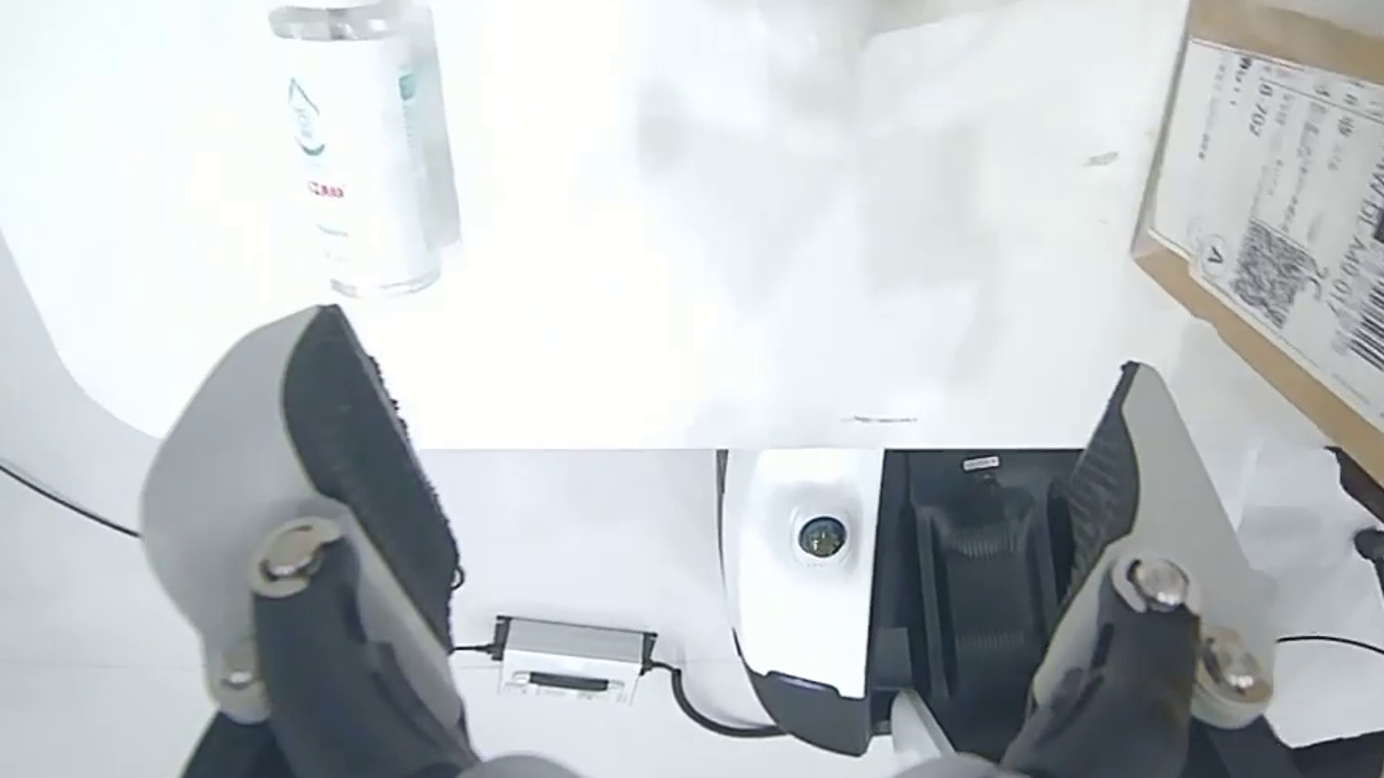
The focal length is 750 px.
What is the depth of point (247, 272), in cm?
29.1
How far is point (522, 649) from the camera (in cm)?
130.7
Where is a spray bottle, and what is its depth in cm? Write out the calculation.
Location: (348, 78)
Endpoints: (284, 74), (414, 48)
Size in pixels = sqrt((414 - 284)^2 + (74 - 48)^2) = 133 px
Real size ≈ 3.9 cm
Distance from the camera = focal length * real size / size in pixels = 750 * 3.9 / 133 = 22.0 cm
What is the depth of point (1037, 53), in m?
0.268
